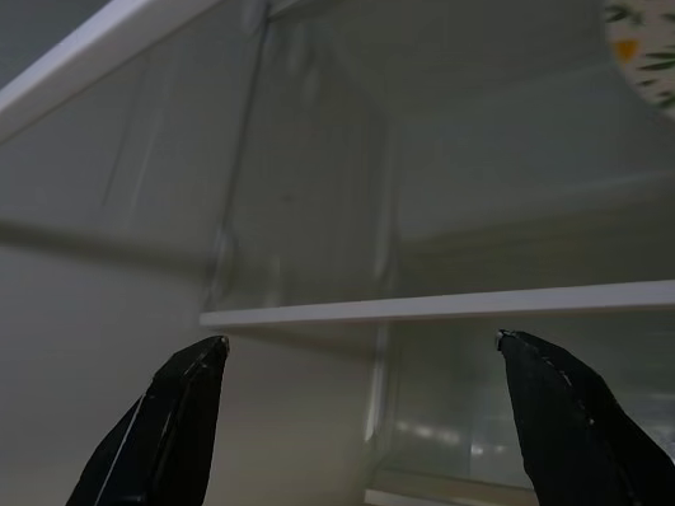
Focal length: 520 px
is the spot at (547, 460) nearer to camera compared to the white shelf at (486, 304)
Return a boolean. True
is the spot at (169, 257) nearer to camera compared to the spot at (626, 477)
Return a boolean. False
is the spot at (136, 163) nearer to camera compared to the spot at (334, 130)
Return a boolean. True
what is distance of the spot at (346, 22) to the camera 45.3 centimeters
